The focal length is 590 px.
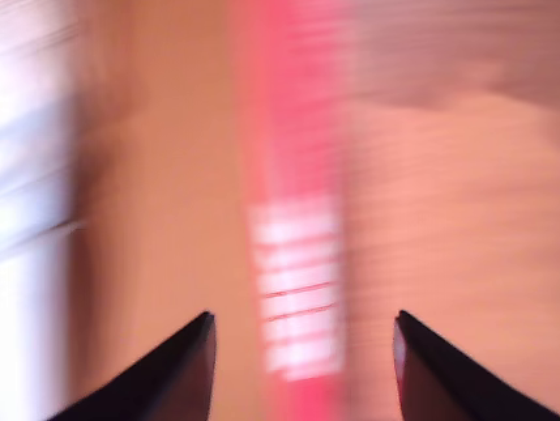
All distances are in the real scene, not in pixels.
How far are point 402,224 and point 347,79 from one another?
0.227ft

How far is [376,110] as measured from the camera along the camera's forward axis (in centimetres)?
25.9

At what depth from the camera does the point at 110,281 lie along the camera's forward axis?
30.0 cm

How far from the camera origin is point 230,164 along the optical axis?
10.86 inches

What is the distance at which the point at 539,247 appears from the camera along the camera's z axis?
0.844 ft

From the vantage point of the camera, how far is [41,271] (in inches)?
12.01

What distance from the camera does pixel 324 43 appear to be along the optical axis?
25.7cm

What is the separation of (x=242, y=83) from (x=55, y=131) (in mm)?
94

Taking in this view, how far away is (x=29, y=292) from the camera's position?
0.308 m

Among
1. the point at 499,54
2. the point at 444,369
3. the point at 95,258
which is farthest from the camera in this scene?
the point at 95,258

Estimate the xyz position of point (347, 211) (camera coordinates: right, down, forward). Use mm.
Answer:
(31, 0, 270)

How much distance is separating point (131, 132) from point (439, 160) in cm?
14.2

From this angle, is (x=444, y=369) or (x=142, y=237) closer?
(x=444, y=369)

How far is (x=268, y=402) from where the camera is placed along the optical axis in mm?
298

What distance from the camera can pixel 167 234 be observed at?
28.9cm

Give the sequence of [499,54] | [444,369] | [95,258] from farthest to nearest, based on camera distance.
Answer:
1. [95,258]
2. [499,54]
3. [444,369]

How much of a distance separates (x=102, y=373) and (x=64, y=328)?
0.030 m

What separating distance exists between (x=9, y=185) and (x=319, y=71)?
0.532 feet

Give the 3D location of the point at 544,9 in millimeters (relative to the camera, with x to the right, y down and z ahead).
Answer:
(107, -81, 237)

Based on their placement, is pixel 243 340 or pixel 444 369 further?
pixel 243 340

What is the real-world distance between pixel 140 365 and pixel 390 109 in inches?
7.21

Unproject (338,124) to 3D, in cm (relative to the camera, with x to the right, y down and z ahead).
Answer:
(2.6, -3.8, 26.3)

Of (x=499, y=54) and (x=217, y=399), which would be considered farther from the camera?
(x=217, y=399)
